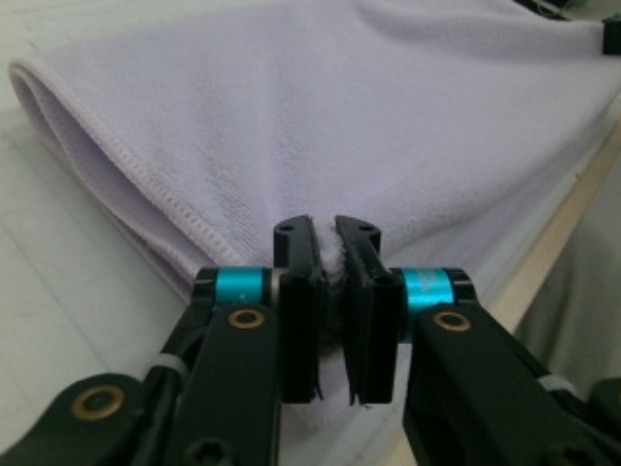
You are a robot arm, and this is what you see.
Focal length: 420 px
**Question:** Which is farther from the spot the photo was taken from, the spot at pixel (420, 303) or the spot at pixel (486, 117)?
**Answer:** The spot at pixel (486, 117).

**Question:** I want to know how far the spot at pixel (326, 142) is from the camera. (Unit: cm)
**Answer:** ~19.1 cm.

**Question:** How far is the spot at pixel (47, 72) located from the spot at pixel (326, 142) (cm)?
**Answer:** ~11.3 cm.

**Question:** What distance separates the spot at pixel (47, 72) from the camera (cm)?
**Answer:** ~14.3 cm.

